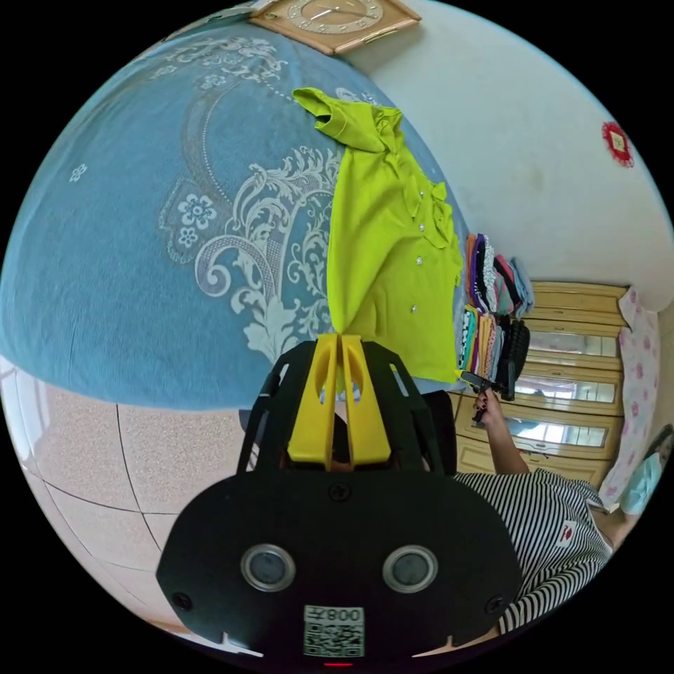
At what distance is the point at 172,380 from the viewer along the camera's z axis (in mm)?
154

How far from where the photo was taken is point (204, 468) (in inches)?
26.37

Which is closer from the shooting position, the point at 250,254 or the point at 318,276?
the point at 250,254

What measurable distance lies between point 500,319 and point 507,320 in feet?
0.193

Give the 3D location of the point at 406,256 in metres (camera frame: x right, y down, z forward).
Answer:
(0.172, -0.226, 0.469)

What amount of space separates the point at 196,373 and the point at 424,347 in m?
0.562

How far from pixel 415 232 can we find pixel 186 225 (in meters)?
0.542

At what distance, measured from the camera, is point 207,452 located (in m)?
0.684

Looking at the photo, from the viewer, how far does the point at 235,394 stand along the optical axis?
0.205 metres

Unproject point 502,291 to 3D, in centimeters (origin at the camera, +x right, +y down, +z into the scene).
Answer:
(133.1, -42.3, 126.6)

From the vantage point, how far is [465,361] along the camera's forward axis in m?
0.945

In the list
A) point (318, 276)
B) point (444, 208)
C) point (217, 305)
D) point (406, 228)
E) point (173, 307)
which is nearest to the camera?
point (173, 307)

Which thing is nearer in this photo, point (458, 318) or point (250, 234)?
point (250, 234)

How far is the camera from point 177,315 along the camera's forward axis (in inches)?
6.12

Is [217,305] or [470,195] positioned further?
[470,195]

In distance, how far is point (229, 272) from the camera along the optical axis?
19.2 cm

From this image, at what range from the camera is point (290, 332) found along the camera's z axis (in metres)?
0.252

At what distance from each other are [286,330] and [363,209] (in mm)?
280

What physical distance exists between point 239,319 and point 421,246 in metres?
0.547

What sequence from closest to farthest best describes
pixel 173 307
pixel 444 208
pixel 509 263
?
pixel 173 307 → pixel 444 208 → pixel 509 263

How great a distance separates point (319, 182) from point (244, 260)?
195mm

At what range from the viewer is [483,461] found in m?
1.468

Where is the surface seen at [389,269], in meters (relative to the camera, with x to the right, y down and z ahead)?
(0.109, -0.165, 0.416)
